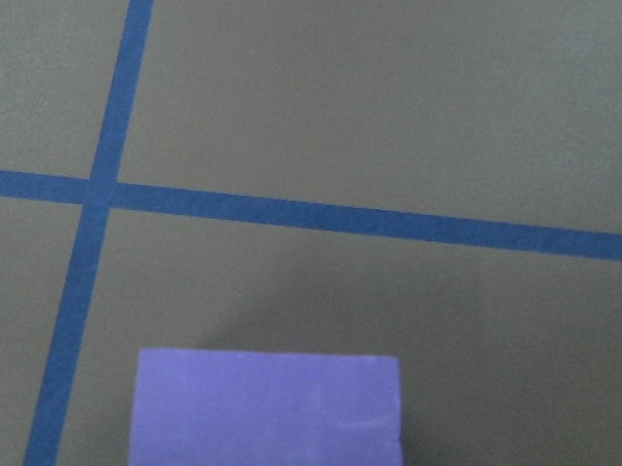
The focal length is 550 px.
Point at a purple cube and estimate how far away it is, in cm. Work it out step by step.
Pixel: (209, 406)
Edges: (135, 407), (399, 407)
Span in the image = 399 - 135 = 264 px
True span ≈ 5.8 cm
Distance from the camera = focal length * true span / span in the image = 550 * 5.8 / 264 = 12.1 cm
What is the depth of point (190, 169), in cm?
20.8
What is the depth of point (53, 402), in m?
0.18
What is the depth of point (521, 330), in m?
0.19
